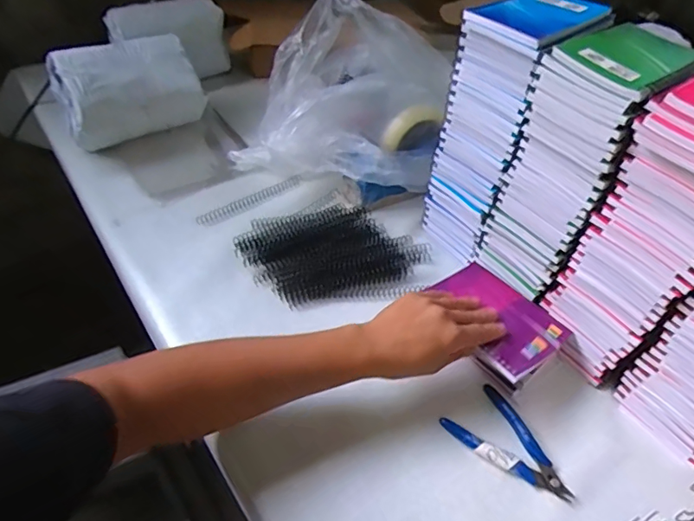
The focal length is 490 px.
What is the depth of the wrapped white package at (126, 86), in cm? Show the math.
Edge pixels: (60, 104), (192, 64)
Actual size parallel to the image plane ~ 19.3 cm
Size in the image = sqrt((192 - 60)**2 + (104 - 64)**2) = 138 px
Depth = focal length * actual size / size in the image = 490 * 19.3 / 138 = 68.5 cm
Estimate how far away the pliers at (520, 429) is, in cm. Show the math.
Edge pixels: (439, 419), (574, 498)
Actual size parallel to the image plane ~ 14.5 cm
Size in the image = sqrt((574 - 439)**2 + (498 - 419)**2) = 156 px
Depth = focal length * actual size / size in the image = 490 * 14.5 / 156 = 45.5 cm
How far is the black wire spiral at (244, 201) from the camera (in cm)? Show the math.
Edge pixels: (197, 223), (301, 180)
Actual size parallel to the image plane ~ 15.4 cm
Size in the image = sqrt((301 - 197)**2 + (223 - 180)**2) = 113 px
Depth = focal length * actual size / size in the image = 490 * 15.4 / 113 = 66.8 cm
